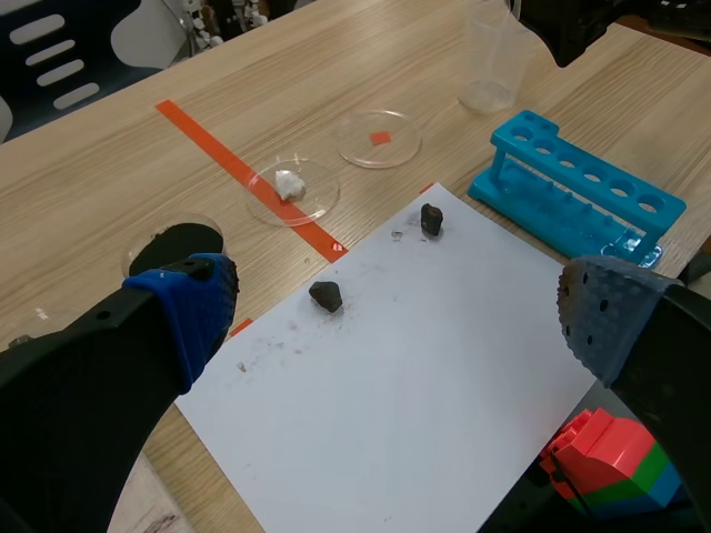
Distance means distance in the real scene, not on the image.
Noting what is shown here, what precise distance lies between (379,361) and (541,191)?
0.730ft

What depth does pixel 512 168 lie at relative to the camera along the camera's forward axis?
42.1cm

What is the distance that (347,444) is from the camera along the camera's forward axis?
0.970ft

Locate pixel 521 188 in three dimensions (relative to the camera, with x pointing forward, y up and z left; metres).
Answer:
(0.406, 0.081, -0.151)

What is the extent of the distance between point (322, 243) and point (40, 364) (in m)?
0.34

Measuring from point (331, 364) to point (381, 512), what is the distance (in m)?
0.10

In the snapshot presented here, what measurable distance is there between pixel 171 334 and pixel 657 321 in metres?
0.10

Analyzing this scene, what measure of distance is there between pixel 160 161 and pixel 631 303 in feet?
1.57

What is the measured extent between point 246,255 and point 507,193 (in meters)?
0.24

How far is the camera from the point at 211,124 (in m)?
0.50

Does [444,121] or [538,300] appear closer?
[538,300]

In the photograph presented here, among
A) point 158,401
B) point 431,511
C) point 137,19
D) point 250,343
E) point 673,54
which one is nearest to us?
point 158,401

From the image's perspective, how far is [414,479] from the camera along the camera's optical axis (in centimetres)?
28.3

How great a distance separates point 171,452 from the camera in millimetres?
295

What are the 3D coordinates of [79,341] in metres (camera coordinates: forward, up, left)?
(0.069, -0.011, 0.045)

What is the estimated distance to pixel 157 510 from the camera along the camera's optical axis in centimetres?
26.8

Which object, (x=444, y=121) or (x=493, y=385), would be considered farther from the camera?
(x=444, y=121)

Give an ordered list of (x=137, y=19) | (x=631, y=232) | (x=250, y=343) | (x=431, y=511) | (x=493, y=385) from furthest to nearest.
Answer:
(x=137, y=19) > (x=631, y=232) > (x=250, y=343) > (x=493, y=385) > (x=431, y=511)

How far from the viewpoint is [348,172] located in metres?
0.45

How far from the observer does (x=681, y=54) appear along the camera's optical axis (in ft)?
1.82

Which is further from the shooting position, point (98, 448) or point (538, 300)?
point (538, 300)

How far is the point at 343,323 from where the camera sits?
0.35 m

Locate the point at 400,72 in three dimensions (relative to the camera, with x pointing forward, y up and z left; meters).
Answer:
(0.545, 0.253, -0.052)
